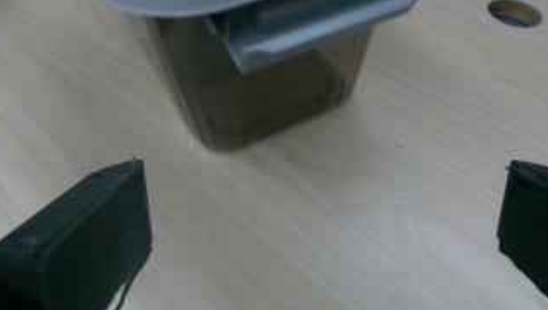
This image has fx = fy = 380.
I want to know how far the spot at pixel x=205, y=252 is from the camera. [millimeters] 213
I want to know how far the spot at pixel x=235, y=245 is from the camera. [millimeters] 214
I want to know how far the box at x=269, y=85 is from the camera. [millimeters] 216
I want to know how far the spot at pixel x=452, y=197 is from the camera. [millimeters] 228
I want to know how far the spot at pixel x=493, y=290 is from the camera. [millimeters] 194
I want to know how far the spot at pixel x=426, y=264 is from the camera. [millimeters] 204
